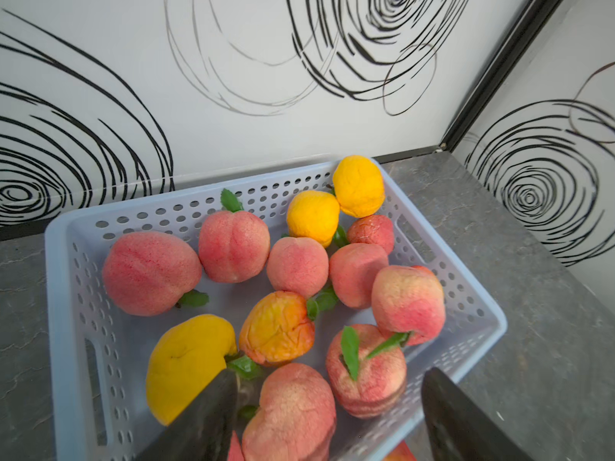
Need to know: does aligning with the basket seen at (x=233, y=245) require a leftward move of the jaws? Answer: yes
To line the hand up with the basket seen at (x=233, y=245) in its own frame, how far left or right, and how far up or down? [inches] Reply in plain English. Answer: The in-plane displacement from the gripper axis to the basket seen at (x=233, y=245) amounts to 3.6 in left and 1.3 in down.
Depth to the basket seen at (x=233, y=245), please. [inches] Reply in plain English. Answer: The camera sees the basket seen at (x=233, y=245) at a depth of 9.7 in.
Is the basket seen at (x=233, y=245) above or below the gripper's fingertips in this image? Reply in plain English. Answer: In the image, the basket seen at (x=233, y=245) is above the gripper's fingertips.
